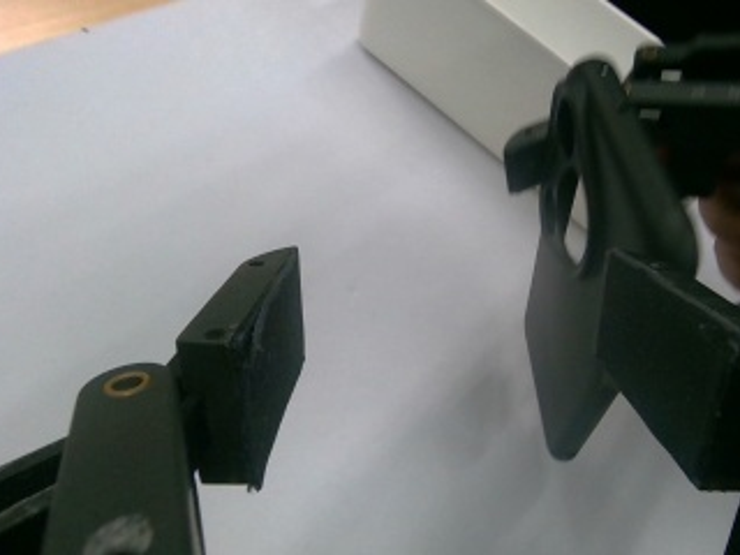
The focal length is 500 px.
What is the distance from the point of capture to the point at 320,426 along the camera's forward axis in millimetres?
247

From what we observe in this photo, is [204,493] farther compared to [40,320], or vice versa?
[40,320]

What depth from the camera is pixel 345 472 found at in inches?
9.39

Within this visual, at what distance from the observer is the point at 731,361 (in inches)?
2.70

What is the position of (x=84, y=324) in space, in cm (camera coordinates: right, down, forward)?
(-13.5, 2.3, 24.6)

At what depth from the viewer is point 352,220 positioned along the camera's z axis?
0.312 m

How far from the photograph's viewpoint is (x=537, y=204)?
356 millimetres

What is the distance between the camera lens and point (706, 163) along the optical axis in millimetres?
168

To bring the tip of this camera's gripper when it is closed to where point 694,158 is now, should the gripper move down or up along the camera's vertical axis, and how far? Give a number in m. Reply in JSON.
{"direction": "up", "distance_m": 0.044}

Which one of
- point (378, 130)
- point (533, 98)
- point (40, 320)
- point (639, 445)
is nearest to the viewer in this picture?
point (40, 320)

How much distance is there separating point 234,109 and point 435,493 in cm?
26.3

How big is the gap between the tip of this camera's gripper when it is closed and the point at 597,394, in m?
0.090

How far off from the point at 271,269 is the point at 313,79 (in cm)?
30.8

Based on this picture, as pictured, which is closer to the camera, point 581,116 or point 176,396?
point 176,396

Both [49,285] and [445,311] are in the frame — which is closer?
[49,285]

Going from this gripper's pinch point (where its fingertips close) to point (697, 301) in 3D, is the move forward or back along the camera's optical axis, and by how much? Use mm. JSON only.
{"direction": "back", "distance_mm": 34}

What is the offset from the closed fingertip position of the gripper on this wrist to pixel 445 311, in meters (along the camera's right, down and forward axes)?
(0.028, 0.018, 0.185)

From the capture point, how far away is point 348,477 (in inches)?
9.38

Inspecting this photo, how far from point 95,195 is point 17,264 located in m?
0.053

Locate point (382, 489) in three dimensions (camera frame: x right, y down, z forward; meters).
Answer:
(0.006, 0.101, 0.239)

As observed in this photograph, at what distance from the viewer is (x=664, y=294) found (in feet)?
0.276

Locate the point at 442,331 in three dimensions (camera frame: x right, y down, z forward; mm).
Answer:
(42, 31, 289)

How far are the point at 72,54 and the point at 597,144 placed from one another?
327 mm

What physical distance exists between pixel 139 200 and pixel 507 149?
0.207 metres

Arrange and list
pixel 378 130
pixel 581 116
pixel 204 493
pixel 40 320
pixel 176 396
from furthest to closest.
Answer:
pixel 378 130, pixel 40 320, pixel 204 493, pixel 581 116, pixel 176 396

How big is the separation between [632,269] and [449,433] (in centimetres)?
18.6

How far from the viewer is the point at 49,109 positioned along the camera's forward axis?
0.301 m
